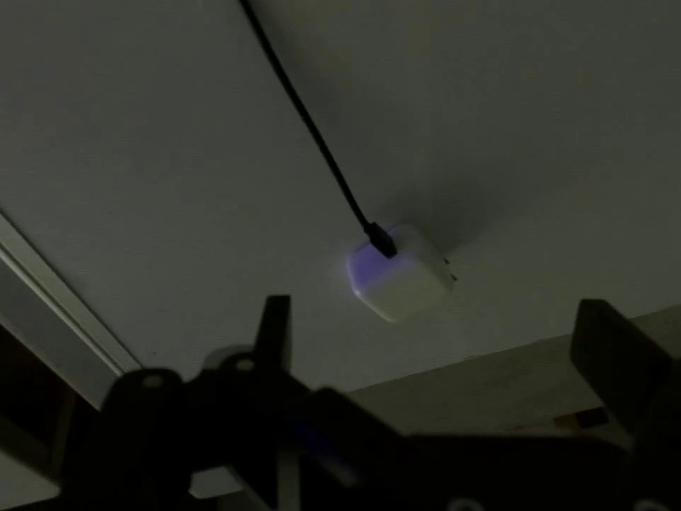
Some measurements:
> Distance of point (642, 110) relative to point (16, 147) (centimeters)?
28.9 cm
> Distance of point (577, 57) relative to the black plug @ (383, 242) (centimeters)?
12.3 cm
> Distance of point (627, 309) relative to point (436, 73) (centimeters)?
27.3 cm
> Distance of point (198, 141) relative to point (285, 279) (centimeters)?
10.3 cm
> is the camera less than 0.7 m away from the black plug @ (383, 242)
Yes
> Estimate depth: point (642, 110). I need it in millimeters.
260 mm
